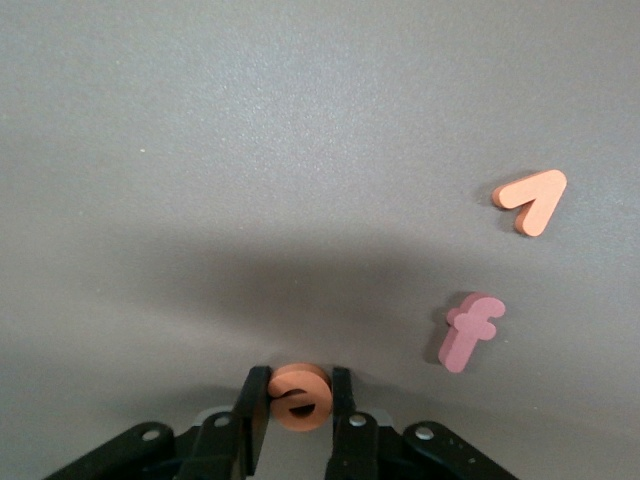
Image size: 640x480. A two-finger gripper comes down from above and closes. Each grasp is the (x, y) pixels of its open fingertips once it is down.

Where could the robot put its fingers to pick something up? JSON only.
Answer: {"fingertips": [[519, 261], [536, 139]]}

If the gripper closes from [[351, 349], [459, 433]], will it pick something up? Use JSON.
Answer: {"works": false, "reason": "misses"}

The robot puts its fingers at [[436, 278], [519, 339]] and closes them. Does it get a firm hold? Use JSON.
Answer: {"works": true}

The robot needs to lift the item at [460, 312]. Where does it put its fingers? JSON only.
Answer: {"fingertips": [[415, 280], [513, 367]]}

